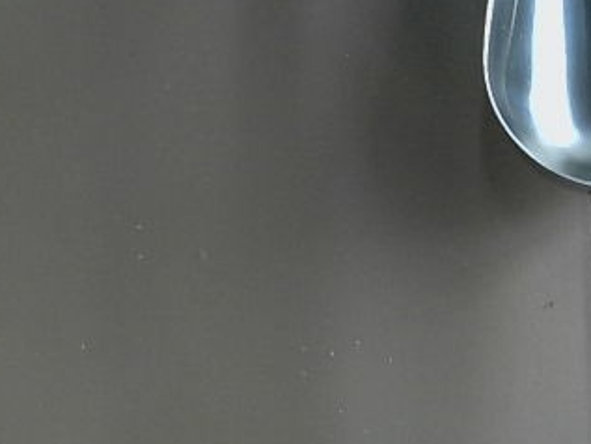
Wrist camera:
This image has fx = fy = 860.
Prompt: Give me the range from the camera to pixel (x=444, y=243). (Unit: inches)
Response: ~13.6 inches

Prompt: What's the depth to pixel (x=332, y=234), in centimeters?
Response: ~35.3 centimeters

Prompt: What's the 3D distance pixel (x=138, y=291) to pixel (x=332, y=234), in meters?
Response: ~0.083 meters

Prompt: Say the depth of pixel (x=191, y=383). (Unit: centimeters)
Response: ~36.1 centimeters

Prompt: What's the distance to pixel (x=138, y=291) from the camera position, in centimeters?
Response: ~36.4 centimeters

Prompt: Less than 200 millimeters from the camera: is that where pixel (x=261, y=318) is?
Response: no

